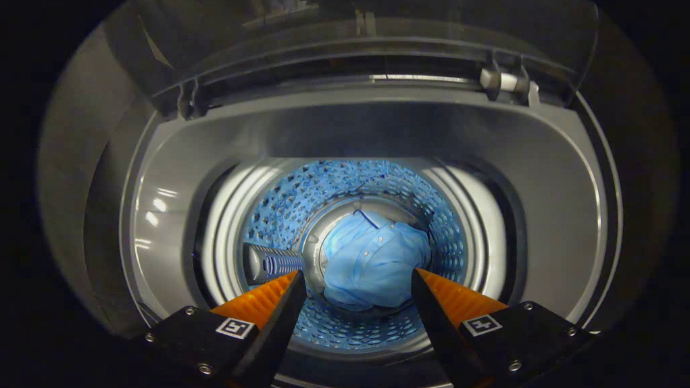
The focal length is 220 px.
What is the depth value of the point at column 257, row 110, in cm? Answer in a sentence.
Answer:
Relative to the camera, the point at column 257, row 110 sits at a depth of 12.1 cm.
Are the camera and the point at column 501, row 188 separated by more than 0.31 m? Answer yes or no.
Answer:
No.
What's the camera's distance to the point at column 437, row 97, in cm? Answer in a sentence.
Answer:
The distance between the lens and the point at column 437, row 97 is 10.1 cm.
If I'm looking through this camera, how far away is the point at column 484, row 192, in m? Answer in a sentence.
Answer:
The range from the camera to the point at column 484, row 192 is 0.155 m.
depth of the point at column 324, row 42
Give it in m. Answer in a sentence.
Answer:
The range from the camera to the point at column 324, row 42 is 0.098 m.
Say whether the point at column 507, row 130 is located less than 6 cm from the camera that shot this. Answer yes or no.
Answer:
No.
